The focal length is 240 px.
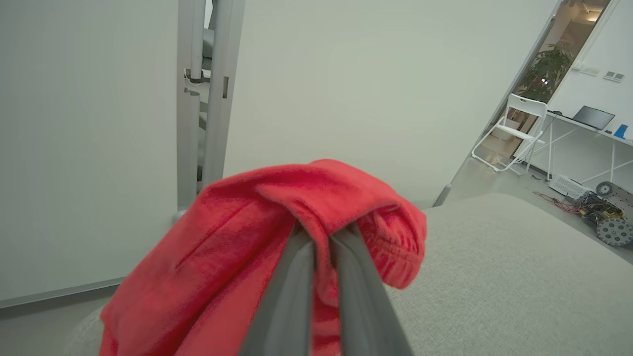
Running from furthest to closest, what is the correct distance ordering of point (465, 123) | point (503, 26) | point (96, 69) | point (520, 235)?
point (465, 123) > point (503, 26) > point (520, 235) > point (96, 69)

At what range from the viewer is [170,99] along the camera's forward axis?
1.211 ft

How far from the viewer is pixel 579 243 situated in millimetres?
517

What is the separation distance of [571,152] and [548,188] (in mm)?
501

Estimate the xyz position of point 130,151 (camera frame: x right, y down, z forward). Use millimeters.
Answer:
(-296, -42, 377)

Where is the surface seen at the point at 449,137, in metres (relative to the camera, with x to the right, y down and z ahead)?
(0.462, -0.140, 0.831)

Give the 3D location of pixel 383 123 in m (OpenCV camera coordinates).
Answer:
(0.176, -0.140, 0.629)

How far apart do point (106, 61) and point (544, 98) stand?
4.154 m

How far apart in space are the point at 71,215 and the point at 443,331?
21.89 inches

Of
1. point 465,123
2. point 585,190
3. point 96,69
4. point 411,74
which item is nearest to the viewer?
point 96,69

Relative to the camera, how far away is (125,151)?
0.373 m

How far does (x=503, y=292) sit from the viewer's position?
312 mm

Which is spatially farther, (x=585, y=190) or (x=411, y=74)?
(x=585, y=190)

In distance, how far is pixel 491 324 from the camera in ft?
0.856

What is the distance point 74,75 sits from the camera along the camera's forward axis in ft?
0.970

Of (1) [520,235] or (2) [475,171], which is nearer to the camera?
(1) [520,235]

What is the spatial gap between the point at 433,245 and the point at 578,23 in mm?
4136

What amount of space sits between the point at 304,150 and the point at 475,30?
0.539 meters

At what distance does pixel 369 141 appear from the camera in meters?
0.644

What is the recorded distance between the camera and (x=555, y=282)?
36.1 cm

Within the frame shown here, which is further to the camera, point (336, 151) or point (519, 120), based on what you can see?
point (519, 120)

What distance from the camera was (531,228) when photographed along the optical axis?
52.3 centimetres

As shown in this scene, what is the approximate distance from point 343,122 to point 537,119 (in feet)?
10.071
